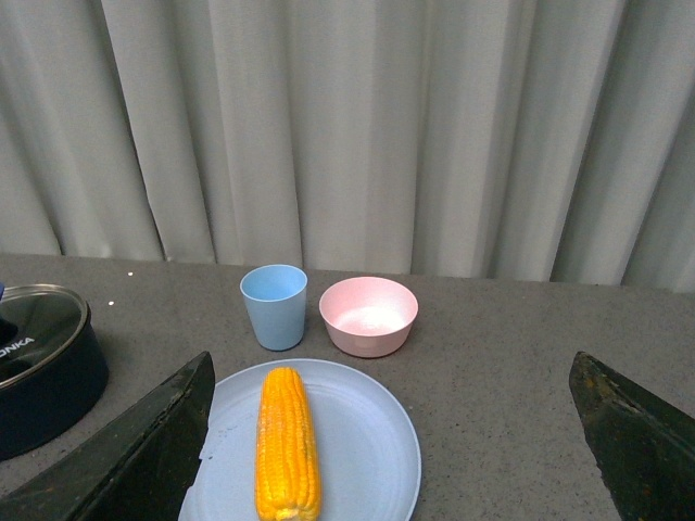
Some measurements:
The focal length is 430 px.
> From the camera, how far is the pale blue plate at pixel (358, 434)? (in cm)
40.6
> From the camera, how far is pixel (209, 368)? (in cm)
9.7
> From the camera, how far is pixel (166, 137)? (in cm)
57.3
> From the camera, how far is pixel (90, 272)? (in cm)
67.4
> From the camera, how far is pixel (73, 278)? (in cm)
65.9
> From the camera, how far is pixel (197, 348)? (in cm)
52.3
